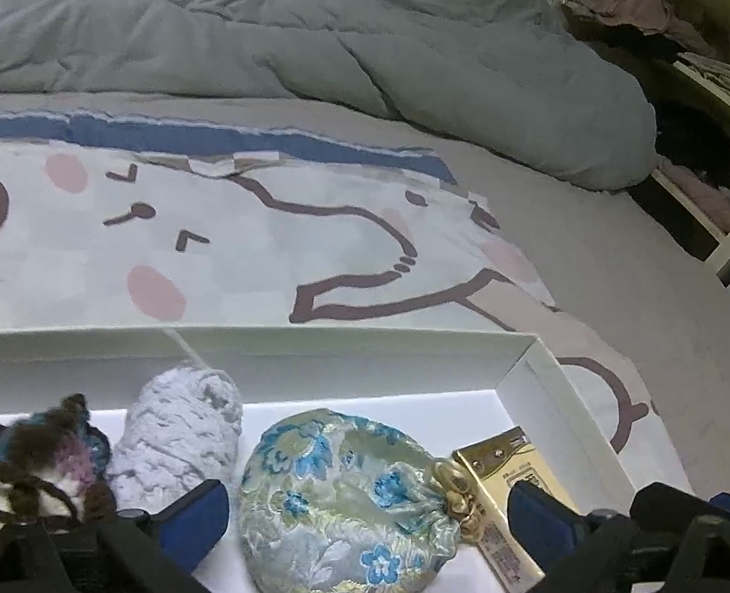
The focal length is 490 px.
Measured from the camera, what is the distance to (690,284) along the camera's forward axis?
736 mm

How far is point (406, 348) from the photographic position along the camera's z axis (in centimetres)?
24.8

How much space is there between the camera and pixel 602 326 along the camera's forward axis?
0.474m

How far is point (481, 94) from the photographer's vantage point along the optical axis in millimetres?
704

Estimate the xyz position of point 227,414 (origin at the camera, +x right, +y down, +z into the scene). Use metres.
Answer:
(-0.052, 0.044, 0.175)

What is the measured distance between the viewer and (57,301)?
22.2 centimetres

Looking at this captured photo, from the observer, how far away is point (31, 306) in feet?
0.697

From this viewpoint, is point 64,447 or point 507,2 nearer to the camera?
point 64,447

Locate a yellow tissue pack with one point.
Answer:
(500, 512)

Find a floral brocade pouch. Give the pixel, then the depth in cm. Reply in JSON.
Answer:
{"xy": [343, 505], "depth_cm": 16.4}

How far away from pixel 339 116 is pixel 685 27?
110.8 cm

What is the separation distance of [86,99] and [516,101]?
639 millimetres

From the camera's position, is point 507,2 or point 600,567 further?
point 507,2

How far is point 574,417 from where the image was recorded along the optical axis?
25.3 cm

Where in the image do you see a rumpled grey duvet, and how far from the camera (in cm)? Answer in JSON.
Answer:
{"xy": [172, 6], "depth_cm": 46.7}

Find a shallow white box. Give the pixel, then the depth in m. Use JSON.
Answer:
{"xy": [230, 354], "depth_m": 0.201}

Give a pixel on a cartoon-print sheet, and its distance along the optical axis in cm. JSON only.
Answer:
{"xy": [172, 236], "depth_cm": 29.7}

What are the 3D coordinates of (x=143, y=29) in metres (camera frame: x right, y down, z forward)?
(-0.244, -0.311, 0.450)

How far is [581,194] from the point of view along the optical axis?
0.812m

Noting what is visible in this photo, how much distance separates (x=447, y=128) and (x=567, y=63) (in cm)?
42.9

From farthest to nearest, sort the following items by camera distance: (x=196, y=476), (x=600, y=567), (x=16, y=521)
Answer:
1. (x=196, y=476)
2. (x=16, y=521)
3. (x=600, y=567)

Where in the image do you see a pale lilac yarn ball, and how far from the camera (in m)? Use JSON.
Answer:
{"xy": [178, 439], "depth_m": 0.153}

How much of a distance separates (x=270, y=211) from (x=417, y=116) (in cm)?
40.5
